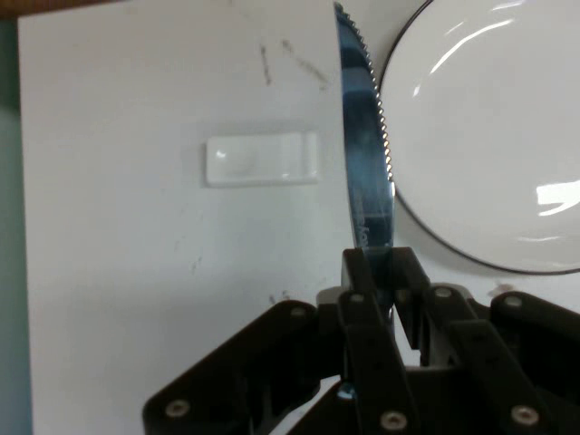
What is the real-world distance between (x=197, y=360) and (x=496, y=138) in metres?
0.239

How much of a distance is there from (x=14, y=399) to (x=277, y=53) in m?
0.381

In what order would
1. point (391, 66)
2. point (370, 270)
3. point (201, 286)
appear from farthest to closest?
point (201, 286) > point (391, 66) > point (370, 270)

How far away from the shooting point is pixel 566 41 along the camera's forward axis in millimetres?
339

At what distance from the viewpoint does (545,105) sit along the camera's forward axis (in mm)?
340

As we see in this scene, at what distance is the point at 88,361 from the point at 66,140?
0.512 ft

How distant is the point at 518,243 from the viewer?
1.089 feet

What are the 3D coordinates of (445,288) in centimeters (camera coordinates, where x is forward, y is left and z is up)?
(15.5, -4.3, -2.0)

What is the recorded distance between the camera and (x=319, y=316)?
0.149 metres

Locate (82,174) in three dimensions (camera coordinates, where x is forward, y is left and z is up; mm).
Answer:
(390, 147, 30)

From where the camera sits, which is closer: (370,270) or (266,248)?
(370,270)

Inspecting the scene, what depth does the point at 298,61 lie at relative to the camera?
36.9cm

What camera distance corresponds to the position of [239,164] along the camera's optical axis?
357 millimetres

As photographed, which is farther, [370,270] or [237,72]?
[237,72]

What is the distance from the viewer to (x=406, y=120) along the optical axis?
0.345 meters

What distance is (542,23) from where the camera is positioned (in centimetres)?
34.0

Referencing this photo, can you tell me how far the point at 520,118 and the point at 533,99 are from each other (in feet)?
0.045

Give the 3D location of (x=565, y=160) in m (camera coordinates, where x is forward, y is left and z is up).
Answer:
(0.337, -0.167, 0.034)

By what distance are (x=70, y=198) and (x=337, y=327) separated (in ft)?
0.994

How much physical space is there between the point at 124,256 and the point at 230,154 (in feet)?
0.339

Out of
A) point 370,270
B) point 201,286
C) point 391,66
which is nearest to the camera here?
point 370,270

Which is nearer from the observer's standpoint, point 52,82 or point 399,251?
point 399,251

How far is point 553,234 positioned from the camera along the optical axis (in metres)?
0.331
